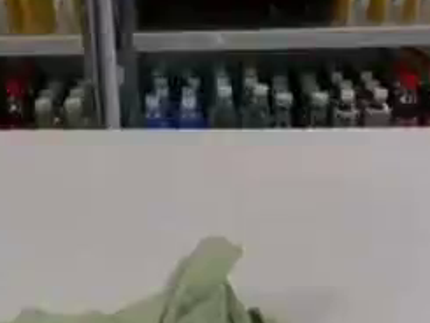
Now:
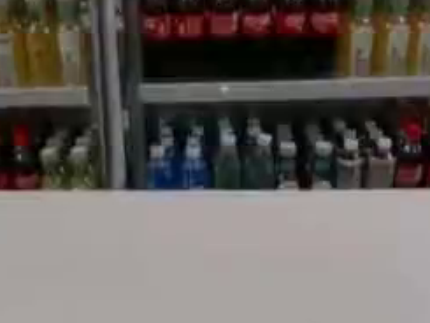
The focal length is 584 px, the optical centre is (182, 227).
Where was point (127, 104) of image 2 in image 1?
[121, 53]
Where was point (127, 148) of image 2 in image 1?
[122, 99]
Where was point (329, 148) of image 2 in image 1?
[325, 98]
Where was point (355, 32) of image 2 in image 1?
out of view
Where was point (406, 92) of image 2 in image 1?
[403, 41]
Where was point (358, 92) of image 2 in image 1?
[356, 41]
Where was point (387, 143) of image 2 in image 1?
[383, 93]
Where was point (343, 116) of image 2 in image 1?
[339, 67]
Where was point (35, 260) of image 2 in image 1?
[35, 194]
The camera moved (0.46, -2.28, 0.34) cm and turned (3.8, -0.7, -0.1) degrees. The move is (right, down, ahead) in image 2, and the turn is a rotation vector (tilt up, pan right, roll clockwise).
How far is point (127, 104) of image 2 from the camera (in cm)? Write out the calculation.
Match in image 1: (121, 53)
Lens distortion: small
Corrected for the turn = (121, 53) rotated by (-3.8, 0.7, 0.1) degrees = (129, 94)
Parallax in y = 94 - 104 = -10 px
Pixels from centre = 94 - 227 = -133 px
Depth = (focal length * move down - pixels from centre * move ahead) / parallax = (584 * (-2.28) - (-133) * 0.34) / (-10) = (-1331.52 - (-45.22)) / (-10) = -1286.3 / (-10) = 128.6 cm
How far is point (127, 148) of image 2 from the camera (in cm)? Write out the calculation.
Match in image 1: (122, 99)
Lens distortion: small
Corrected for the turn = (122, 99) rotated by (-3.8, 0.7, 0.1) degrees = (130, 139)
Parallax in y = 139 - 148 = -9 px, too small to triangulate
Estimated depth ~ 129.1 cm
